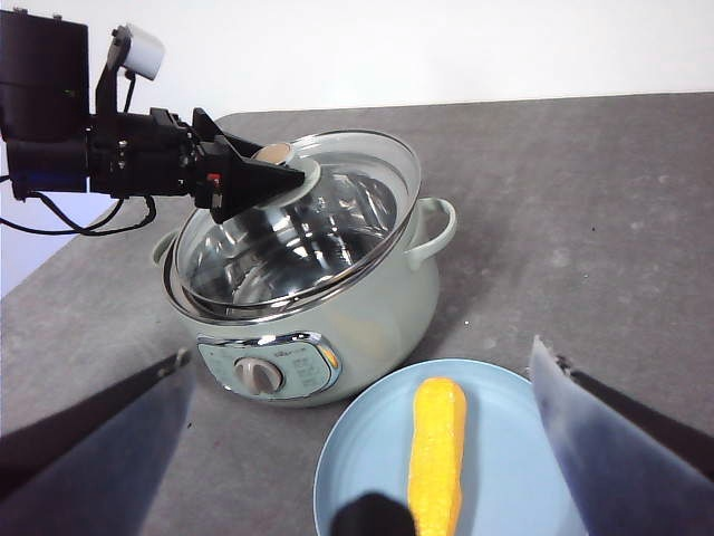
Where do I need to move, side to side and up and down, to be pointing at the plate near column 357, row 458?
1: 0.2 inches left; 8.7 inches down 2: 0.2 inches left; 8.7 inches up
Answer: 1
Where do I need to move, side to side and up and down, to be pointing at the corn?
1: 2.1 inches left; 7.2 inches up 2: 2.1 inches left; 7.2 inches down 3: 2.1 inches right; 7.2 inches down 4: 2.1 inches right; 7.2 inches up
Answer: 3
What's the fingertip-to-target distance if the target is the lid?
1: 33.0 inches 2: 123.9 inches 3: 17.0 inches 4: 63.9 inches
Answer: 3
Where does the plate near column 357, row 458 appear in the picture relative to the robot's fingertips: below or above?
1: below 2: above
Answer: 1
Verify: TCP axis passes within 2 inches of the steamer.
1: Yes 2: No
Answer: 2
